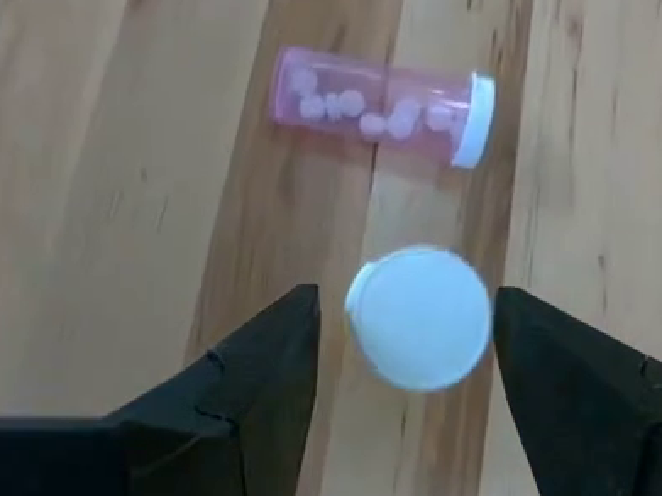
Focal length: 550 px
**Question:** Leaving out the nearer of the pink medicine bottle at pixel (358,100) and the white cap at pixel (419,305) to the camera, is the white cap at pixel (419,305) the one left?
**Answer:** no

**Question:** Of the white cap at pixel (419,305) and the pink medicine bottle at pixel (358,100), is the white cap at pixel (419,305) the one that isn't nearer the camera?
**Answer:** no

